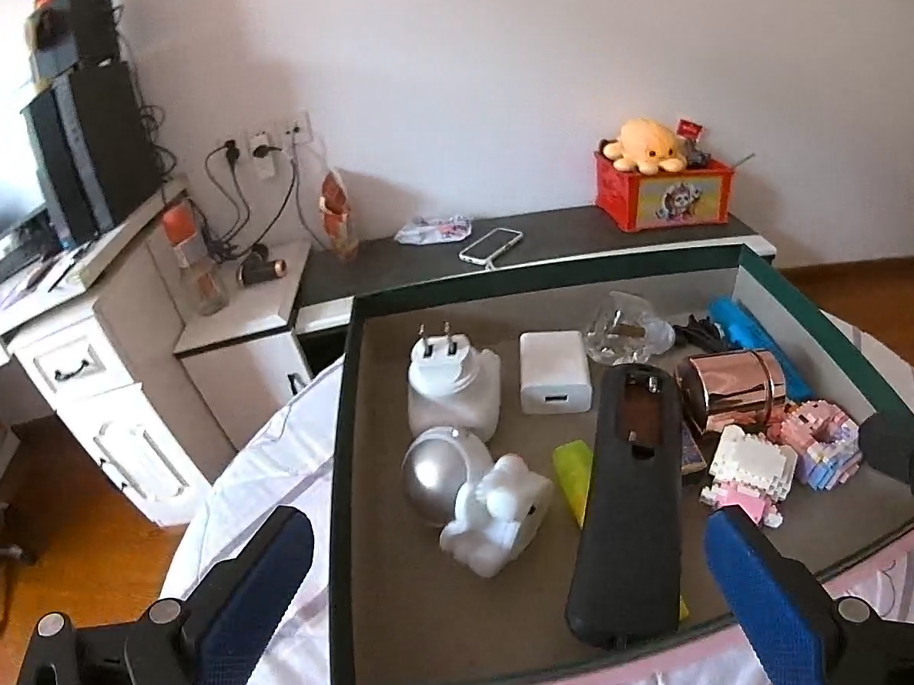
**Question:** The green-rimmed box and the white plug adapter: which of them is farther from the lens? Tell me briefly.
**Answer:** The white plug adapter is the more distant one.

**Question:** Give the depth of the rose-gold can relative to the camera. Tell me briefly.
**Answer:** Around 22.5 cm.

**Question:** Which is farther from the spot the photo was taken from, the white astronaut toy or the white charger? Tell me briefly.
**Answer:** The white charger is further.

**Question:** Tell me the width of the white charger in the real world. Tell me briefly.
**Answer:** About 3.8 cm, judging by the image.

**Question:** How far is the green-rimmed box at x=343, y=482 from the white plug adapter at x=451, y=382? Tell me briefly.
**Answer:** They're about 7.2 cm apart.

